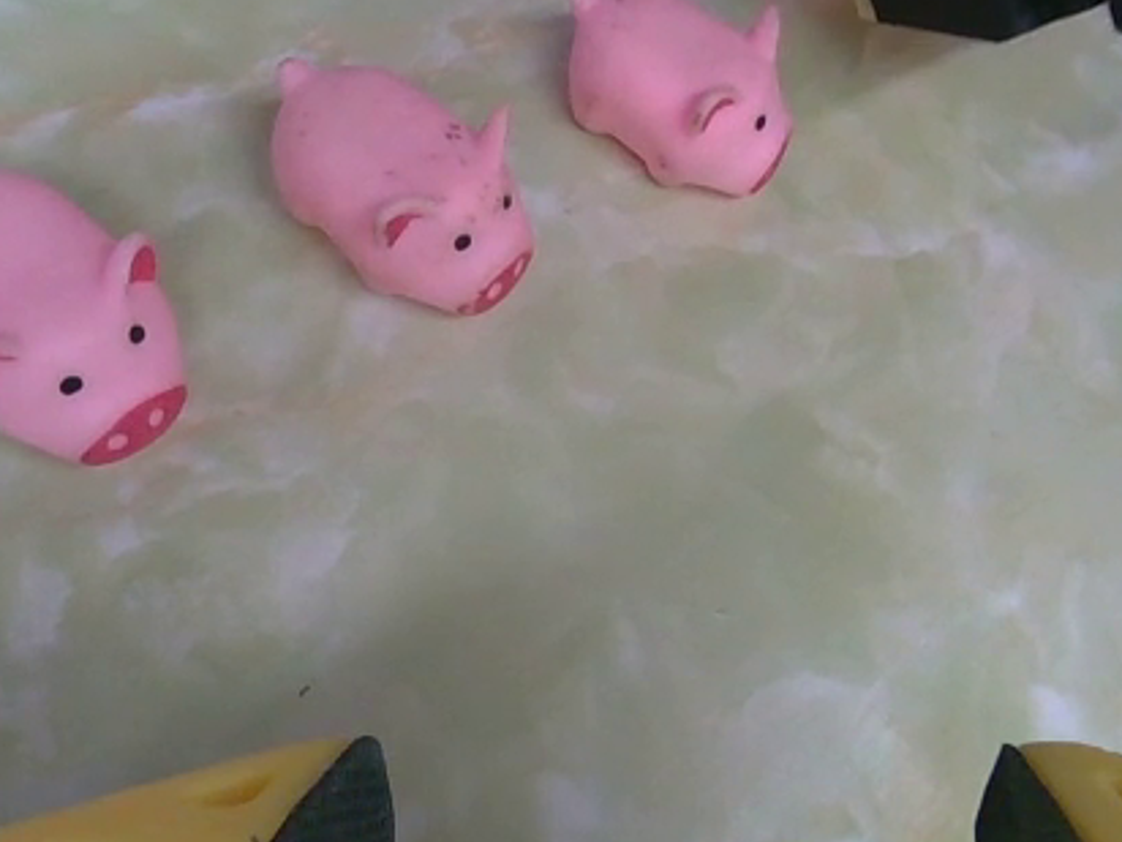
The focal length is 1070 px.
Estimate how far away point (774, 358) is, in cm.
20.6
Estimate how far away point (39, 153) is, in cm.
18.4
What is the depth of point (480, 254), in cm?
17.8
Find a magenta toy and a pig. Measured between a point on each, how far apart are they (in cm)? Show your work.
Magenta toy: pixel (668, 80), depth ~ 19.7 cm
Pig: pixel (39, 317), depth ~ 14.8 cm
Difference in the image plane ~ 9.9 cm
Depth difference = 19.7 - 14.8 = 4.9 cm
Total distance = sqrt(difference in the image plane**2 + depth difference**2) = sqrt(9.9**2 + 4.9**2) = 11.0 cm
